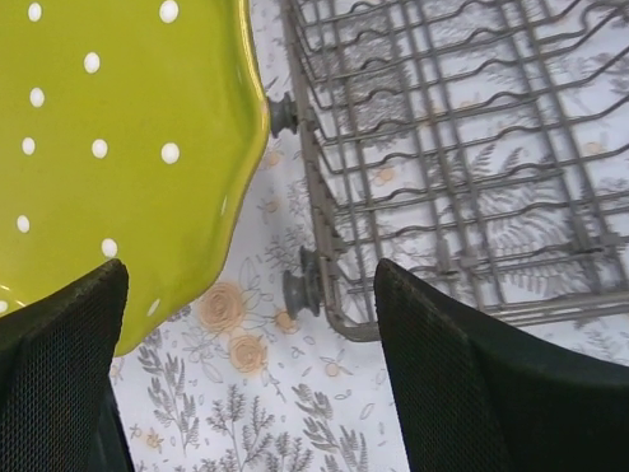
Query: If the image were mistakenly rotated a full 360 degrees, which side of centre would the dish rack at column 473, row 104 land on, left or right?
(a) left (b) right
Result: b
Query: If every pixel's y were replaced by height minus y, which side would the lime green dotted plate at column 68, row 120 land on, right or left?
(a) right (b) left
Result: b
